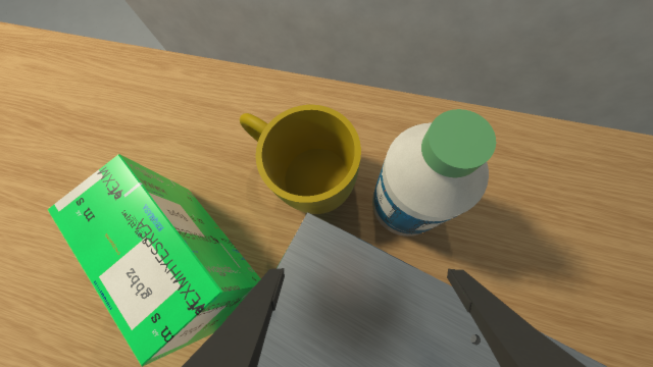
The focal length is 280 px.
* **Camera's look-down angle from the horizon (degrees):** 72 degrees
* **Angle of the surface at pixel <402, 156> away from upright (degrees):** 33 degrees
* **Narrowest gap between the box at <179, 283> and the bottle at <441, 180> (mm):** 112 mm
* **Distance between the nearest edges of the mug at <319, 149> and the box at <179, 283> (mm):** 57 mm
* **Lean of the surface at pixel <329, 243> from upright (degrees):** 90 degrees
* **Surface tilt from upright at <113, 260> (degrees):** 90 degrees
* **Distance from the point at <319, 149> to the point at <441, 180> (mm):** 145 mm
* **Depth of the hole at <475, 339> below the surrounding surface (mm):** 6 mm
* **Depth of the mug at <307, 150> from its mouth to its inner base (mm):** 62 mm
